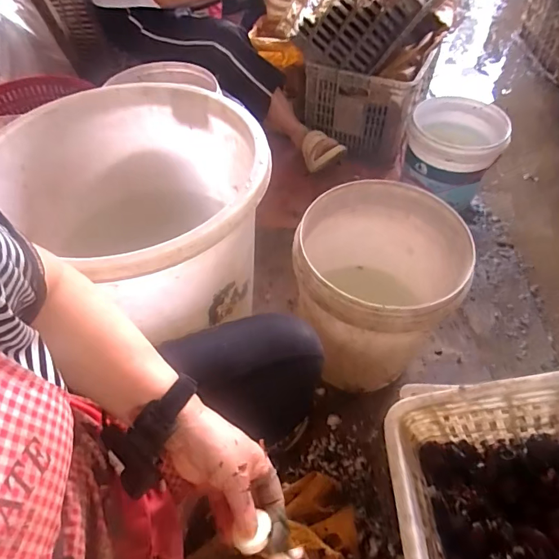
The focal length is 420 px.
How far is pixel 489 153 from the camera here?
1099 millimetres

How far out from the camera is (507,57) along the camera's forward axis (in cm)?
202.3

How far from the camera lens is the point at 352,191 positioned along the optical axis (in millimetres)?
840

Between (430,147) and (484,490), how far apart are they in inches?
34.14

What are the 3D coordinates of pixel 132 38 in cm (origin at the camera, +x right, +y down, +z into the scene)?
(-47.0, -77.4, 135.3)

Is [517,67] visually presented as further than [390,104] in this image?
Yes

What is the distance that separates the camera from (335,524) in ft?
2.137

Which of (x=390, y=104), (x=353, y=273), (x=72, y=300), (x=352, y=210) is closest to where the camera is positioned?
(x=72, y=300)

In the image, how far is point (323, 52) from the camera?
1268 millimetres

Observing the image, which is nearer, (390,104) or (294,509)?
(294,509)

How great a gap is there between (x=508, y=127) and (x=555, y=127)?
746 mm

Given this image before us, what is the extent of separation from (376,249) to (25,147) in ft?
2.335

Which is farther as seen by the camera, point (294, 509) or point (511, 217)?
point (511, 217)

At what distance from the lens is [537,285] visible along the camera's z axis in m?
1.174

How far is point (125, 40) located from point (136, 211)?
30.58 inches

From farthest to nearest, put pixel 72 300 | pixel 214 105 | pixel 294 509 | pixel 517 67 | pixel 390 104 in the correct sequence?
pixel 517 67 → pixel 390 104 → pixel 214 105 → pixel 294 509 → pixel 72 300

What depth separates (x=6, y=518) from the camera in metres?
0.226

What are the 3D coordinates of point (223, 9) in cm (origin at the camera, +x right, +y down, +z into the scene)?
(-20.9, -101.4, 158.8)

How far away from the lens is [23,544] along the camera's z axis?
24.0 centimetres

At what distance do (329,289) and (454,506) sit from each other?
0.338m

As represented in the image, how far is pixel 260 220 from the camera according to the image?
4.356ft

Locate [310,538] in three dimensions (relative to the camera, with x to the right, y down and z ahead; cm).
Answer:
(4.7, 38.8, 63.3)

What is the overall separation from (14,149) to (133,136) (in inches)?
8.72
